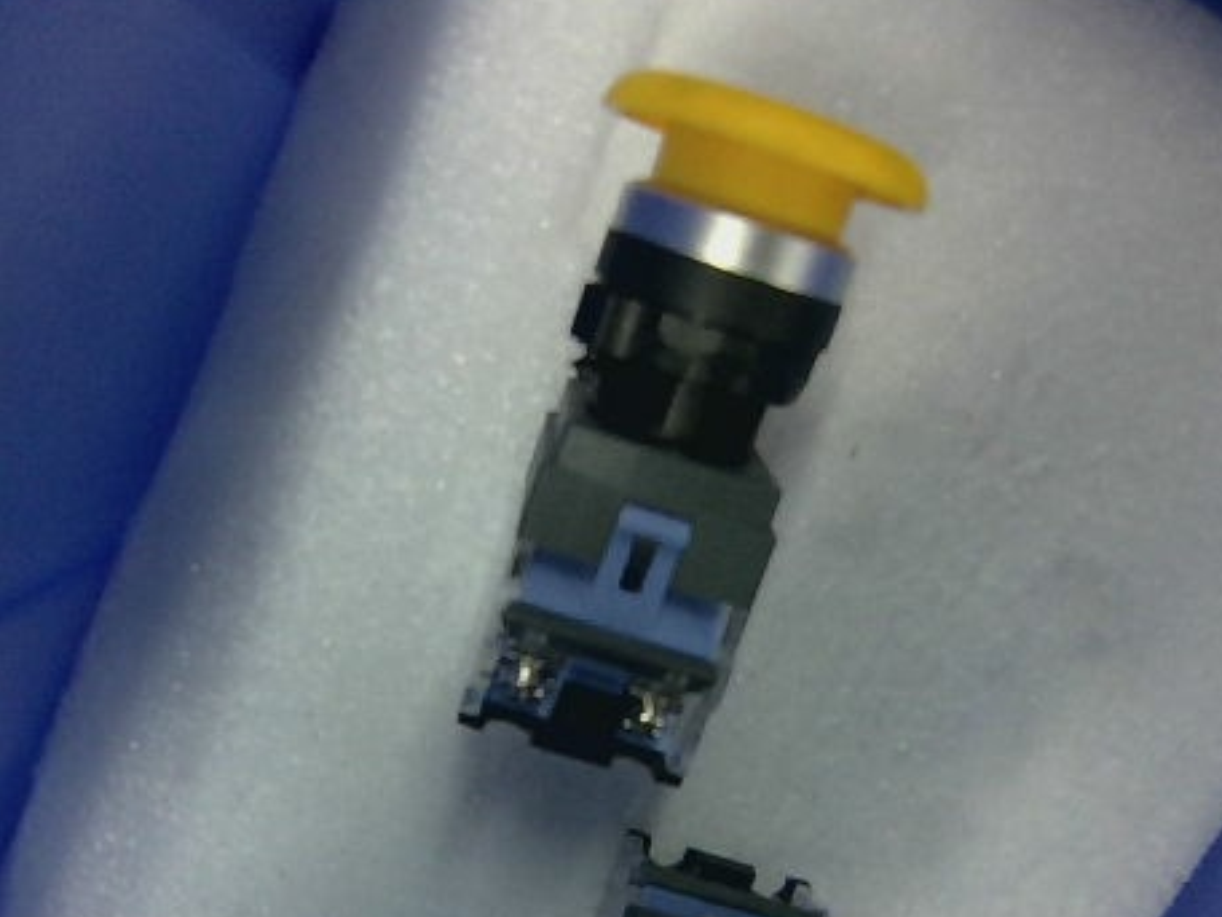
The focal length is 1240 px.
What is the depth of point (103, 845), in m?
0.19
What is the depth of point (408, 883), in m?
0.19
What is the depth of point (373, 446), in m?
0.17
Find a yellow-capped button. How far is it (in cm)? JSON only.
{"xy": [743, 151], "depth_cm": 13.4}
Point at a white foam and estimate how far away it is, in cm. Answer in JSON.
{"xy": [1086, 457], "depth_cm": 17.8}
